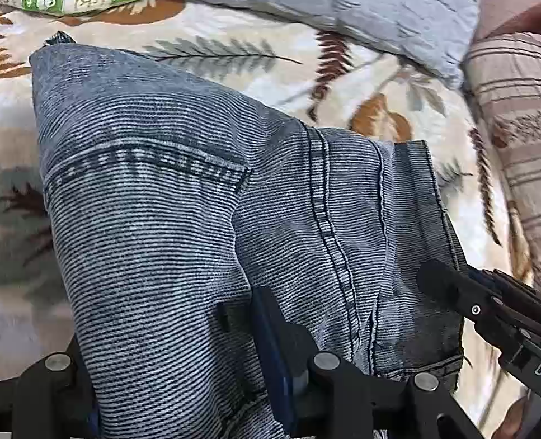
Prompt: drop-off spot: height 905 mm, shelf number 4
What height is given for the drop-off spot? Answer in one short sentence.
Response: The drop-off height is 905 mm.

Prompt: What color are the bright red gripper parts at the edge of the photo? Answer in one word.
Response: Black

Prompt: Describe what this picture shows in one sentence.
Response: A grey-blue denim-like garment lies on a cream fabric printed with leaves and ferns, with black gripper parts in front of it and other patterned fabrics at the edges.

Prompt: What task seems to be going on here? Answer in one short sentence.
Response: A gripper seems to be handling or folding a piece of clothing.

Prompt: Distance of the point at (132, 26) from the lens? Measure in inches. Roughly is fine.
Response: 12 in

